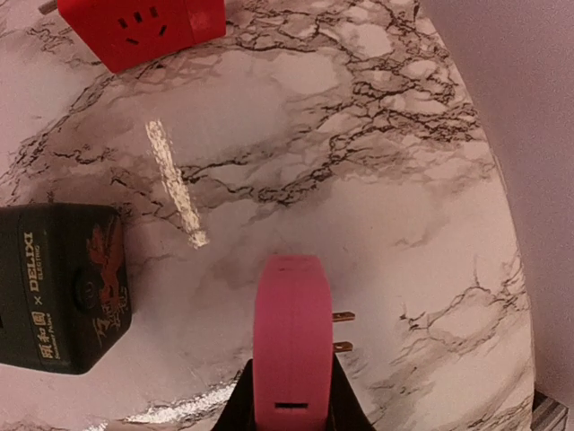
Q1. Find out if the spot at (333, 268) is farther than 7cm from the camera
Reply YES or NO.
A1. YES.

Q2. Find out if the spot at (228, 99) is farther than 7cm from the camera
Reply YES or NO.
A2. YES.

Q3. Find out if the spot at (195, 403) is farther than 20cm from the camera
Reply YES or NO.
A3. NO.

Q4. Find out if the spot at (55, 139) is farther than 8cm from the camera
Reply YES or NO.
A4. YES.

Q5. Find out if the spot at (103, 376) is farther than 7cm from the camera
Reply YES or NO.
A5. YES.

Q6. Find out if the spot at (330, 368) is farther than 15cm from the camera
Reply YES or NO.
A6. NO.

